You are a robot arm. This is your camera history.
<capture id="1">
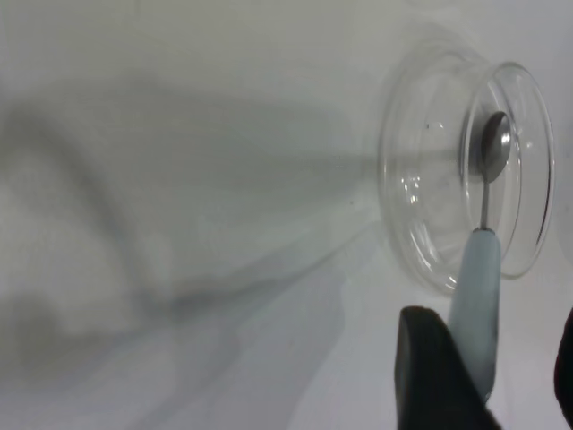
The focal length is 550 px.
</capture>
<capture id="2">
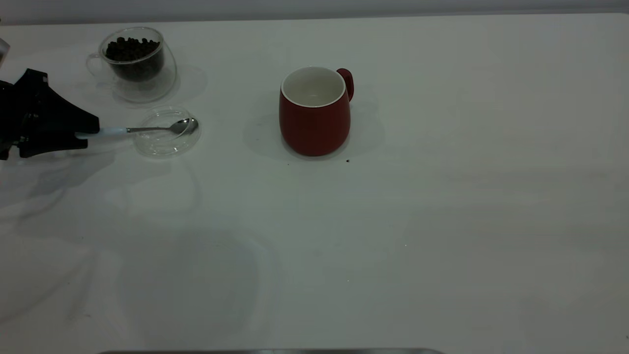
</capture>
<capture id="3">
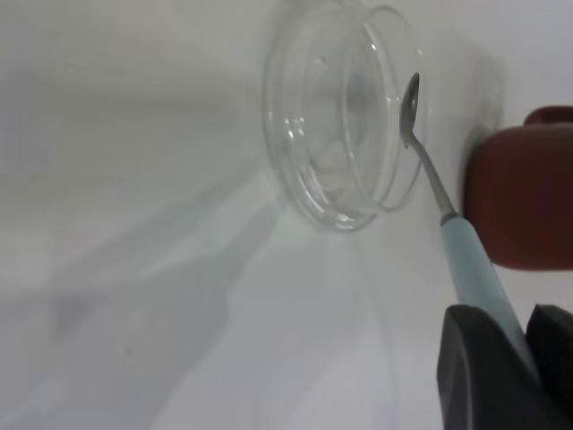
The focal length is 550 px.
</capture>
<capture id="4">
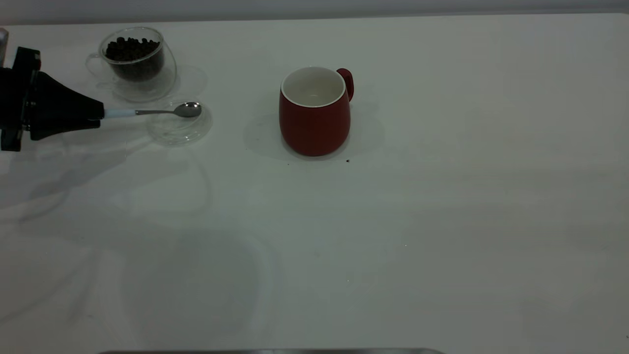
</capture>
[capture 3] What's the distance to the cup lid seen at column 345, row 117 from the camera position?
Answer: About 22.0 cm.
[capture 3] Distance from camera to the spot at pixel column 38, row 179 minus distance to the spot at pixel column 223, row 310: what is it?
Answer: About -5.0 cm.
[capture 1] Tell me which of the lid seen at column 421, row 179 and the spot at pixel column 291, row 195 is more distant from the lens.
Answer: The lid seen at column 421, row 179.
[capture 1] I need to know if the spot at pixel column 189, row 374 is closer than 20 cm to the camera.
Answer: Yes.
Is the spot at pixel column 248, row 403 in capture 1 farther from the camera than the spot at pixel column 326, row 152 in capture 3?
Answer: No.
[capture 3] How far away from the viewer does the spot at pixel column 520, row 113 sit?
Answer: About 43.9 cm.
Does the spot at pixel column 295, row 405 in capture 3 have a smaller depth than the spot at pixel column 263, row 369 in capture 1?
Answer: No.
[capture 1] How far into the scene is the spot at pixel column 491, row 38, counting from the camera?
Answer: About 22.4 cm.
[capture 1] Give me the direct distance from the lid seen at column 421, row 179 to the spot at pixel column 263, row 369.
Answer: About 8.9 cm.
